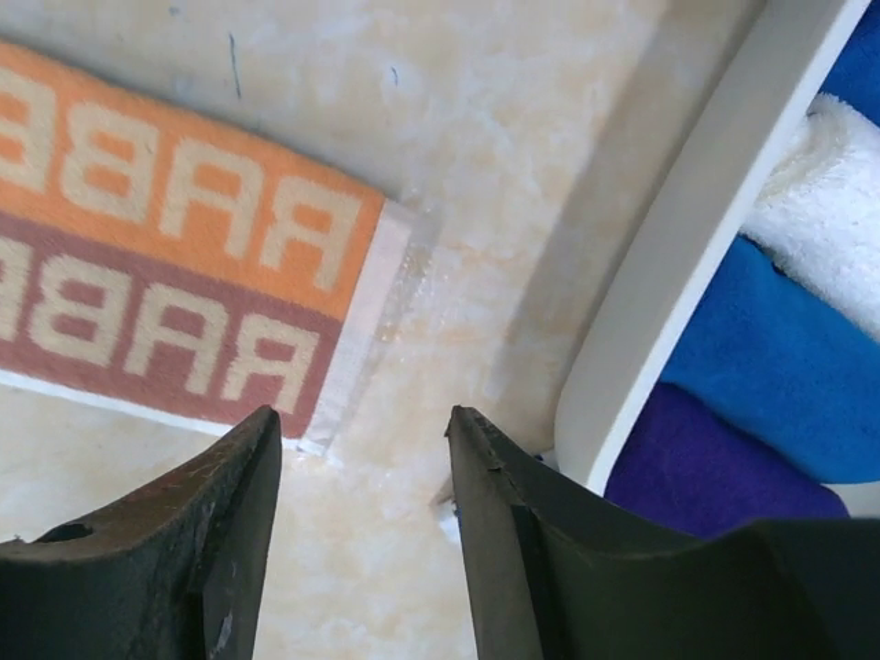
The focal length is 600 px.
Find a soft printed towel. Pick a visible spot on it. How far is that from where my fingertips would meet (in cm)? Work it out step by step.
Where the fingertips would meet: at (369, 416), depth ≈ 14.9 cm
Soft printed towel: at (776, 360), depth ≈ 23.9 cm
Forward = object depth − fingertip depth = 23.9 − 14.9 = 9.0 cm
Right of the fingertips ≈ 16.2 cm
Down from the fingertips ≈ -1.0 cm
Distance = √(forward² + right² + down²) = √(9.0² + 16.2² + (-1.0)²) = 18.6 cm
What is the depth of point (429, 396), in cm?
29.3
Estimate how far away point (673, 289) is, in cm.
22.1
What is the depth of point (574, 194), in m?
0.280
